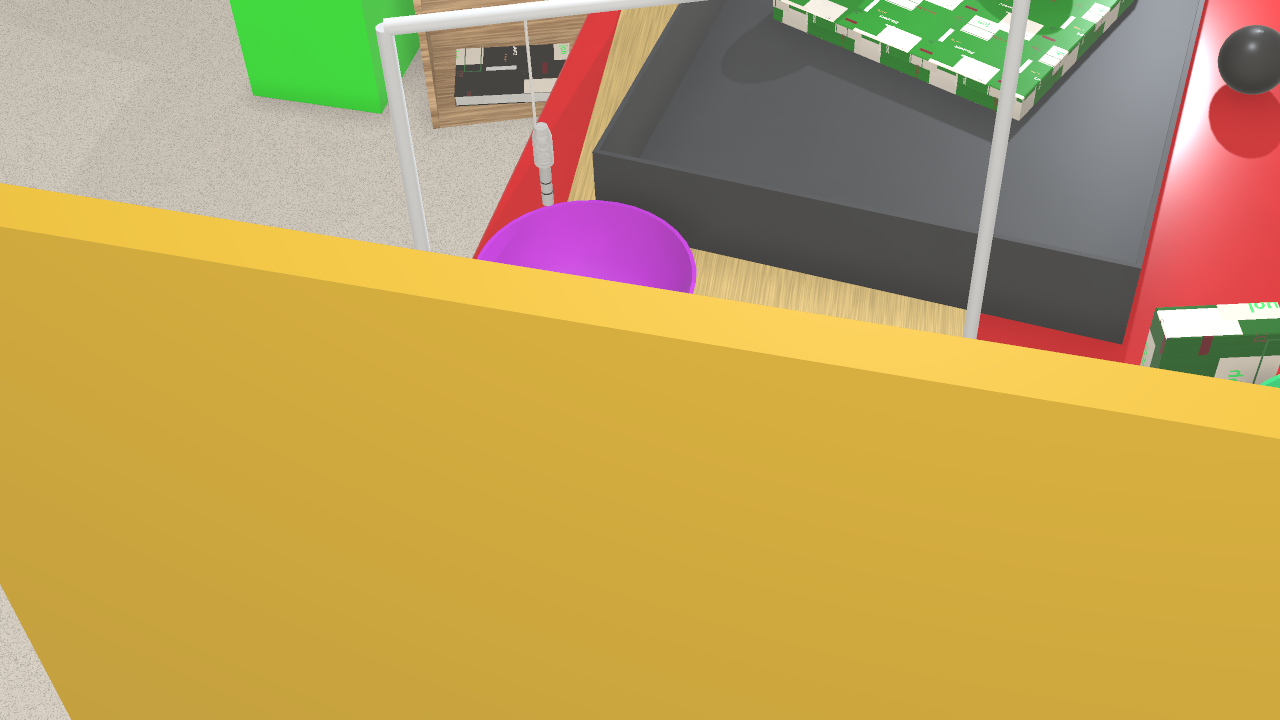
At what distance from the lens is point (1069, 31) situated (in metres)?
1.420

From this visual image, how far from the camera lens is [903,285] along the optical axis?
1.244 m

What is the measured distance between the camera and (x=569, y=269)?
127.2cm

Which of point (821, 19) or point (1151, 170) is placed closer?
point (1151, 170)

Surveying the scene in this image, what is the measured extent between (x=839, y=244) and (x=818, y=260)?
2.5cm

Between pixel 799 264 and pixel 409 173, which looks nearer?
pixel 409 173

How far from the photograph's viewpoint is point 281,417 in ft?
1.978

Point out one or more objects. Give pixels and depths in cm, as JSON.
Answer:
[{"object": "box", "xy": [1216, 341], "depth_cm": 111.9}, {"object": "ball", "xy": [1251, 59], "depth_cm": 136.1}]

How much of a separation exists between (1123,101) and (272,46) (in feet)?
5.804

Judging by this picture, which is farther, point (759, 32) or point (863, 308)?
point (759, 32)

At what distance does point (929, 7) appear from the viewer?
4.757 ft

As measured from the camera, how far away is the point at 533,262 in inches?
49.81

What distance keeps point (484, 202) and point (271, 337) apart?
2.153 m

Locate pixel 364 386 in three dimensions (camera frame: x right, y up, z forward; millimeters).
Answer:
(-93, -9, 578)

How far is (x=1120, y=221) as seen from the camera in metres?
1.294

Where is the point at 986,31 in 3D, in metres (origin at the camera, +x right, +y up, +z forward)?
(0.290, 0.275, 1.424)

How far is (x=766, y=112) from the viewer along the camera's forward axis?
1.397 metres

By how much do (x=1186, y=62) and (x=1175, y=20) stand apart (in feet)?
0.568
